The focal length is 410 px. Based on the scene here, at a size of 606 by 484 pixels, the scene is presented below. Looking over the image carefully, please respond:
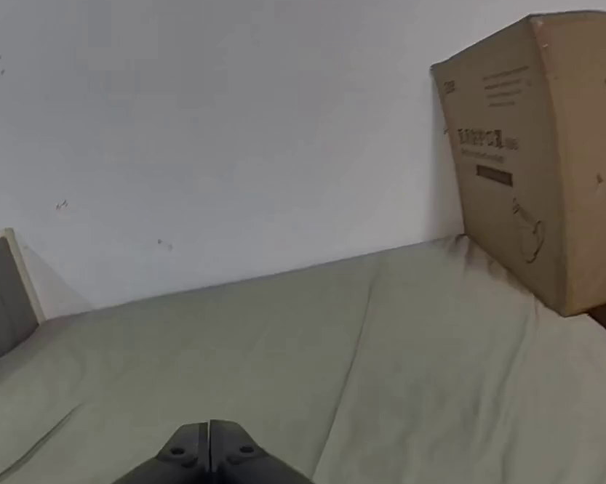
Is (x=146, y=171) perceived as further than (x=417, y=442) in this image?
Yes

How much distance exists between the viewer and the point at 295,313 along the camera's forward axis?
94.3cm

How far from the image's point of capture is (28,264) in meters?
1.300

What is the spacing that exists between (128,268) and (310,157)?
2.305ft

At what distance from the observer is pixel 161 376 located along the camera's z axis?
0.757 meters

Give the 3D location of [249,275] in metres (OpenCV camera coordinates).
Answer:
(-0.168, 0.105, 1.306)

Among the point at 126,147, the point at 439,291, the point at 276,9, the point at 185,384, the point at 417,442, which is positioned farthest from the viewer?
the point at 126,147

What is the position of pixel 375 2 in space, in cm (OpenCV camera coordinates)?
(24.3, -68.8, 108.1)

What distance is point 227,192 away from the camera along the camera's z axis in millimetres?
1232

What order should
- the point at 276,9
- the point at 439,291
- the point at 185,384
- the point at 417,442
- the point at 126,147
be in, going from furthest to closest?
the point at 126,147
the point at 276,9
the point at 439,291
the point at 185,384
the point at 417,442

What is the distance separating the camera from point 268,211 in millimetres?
1245

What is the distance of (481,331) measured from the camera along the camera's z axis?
684 millimetres

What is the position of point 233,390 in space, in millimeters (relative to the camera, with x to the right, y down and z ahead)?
(-113, 255, 670)

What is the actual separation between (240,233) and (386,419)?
84.4cm

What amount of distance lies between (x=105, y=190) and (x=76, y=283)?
1.224 feet

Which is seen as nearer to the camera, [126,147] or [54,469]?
[54,469]

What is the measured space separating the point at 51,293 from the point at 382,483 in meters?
1.377

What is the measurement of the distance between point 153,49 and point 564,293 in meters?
1.223

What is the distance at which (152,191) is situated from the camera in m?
1.232

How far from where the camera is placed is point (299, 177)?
1220 mm

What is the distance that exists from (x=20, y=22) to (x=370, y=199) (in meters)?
1.335

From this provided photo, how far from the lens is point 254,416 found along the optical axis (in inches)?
23.15

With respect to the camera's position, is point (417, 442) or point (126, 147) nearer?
point (417, 442)
